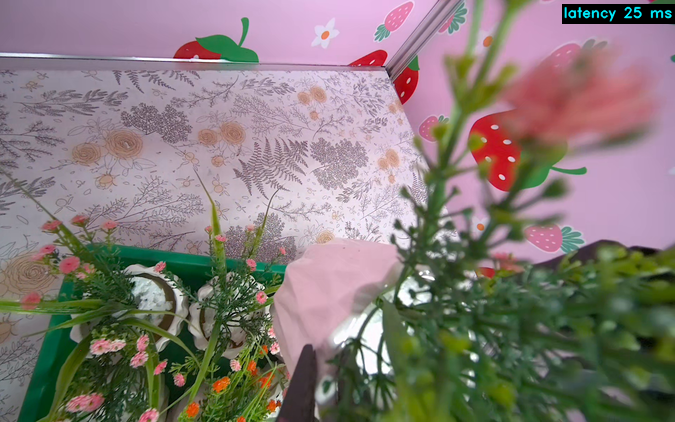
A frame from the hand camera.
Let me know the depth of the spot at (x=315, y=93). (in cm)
Its depth is about 50 cm.

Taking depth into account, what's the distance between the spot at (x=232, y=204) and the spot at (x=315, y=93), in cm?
Around 29 cm, point to point.

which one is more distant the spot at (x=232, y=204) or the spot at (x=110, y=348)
Probably the spot at (x=232, y=204).

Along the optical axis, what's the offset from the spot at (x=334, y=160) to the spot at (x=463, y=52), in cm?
8 cm more distance.

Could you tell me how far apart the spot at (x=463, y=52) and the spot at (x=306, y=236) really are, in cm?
Straight line: 56 cm.

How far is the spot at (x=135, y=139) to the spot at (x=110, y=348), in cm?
Around 28 cm, point to point.

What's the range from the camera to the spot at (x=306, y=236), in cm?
That's 41 cm.

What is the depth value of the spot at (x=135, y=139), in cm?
It's about 33 cm away.

